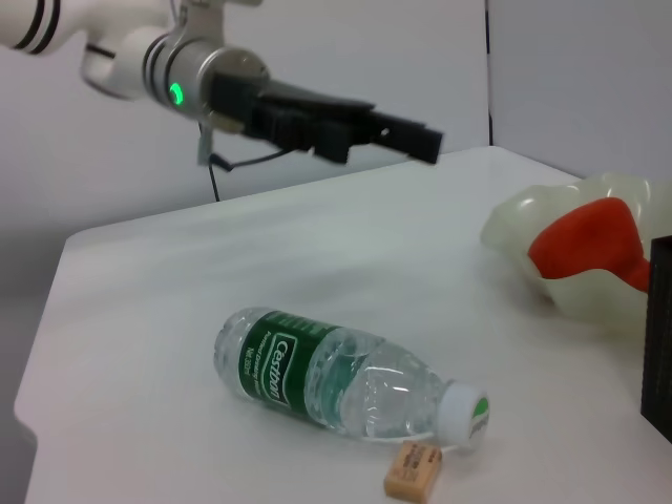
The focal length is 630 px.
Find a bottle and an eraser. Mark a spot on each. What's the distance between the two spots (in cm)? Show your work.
Bottle: at (336, 370), depth: about 36.5 cm
Eraser: at (412, 474), depth: about 33.8 cm
Gap in the image plane: about 6.4 cm
Depth gap = 36.5 - 33.8 = 2.7 cm
Distance = sqrt(gap in the image plane^2 + depth gap^2) = sqrt(6.4^2 + 2.7^2) = 6.9 cm
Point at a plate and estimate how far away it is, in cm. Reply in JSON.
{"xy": [599, 293], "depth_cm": 42.7}
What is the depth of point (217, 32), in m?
0.439
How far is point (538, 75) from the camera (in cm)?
79.1
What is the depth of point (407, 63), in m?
0.870
